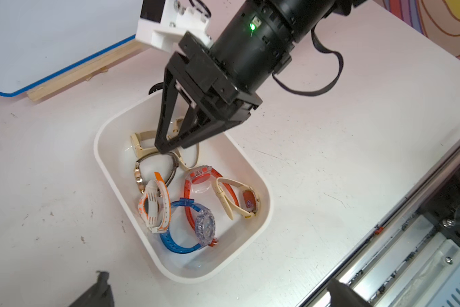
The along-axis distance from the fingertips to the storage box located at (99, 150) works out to 0.227 meters.
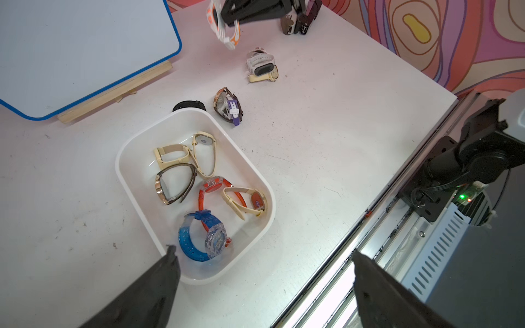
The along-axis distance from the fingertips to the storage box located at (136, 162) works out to 0.211 meters.
